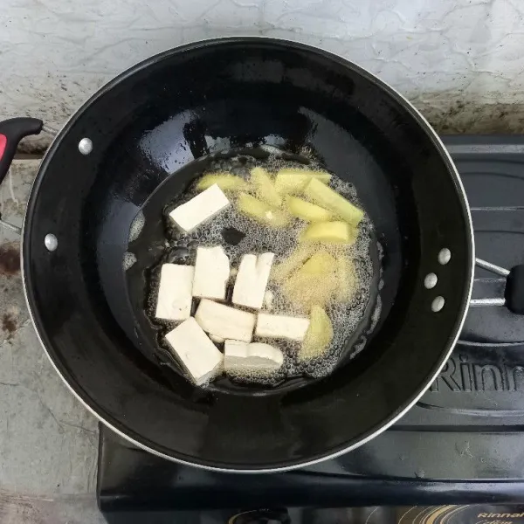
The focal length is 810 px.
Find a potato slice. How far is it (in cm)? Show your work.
Location: (297, 180)
Edge pixels: (275, 183), (329, 174)
Size in pixels = sqrt((329 - 275)**2 + (183 - 174)**2) = 55 px
True size ~ 4.3 cm
Distance = focal length * true size / size in pixels = 810 * 4.3 / 55 = 63.3 cm
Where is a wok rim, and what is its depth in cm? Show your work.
Location: (394, 95)
Edge pixels: (37, 172), (464, 322)
Size in pixels = sqrt((464 - 37)**2 + (322 - 172)**2) = 453 px
True size ~ 30.9 cm
Distance = focal length * true size / size in pixels = 810 * 30.9 / 453 = 55.3 cm
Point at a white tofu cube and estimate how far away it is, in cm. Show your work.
Location: (196, 351)
Edge pixels: (178, 326), (212, 377)
Size in pixels = sqrt((212 - 178)**2 + (377 - 326)**2) = 61 px
True size ~ 4.4 cm
Distance = focal length * true size / size in pixels = 810 * 4.4 / 61 = 58.4 cm
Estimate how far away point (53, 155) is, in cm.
55.4
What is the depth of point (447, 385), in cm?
57.3
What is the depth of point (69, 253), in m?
0.577
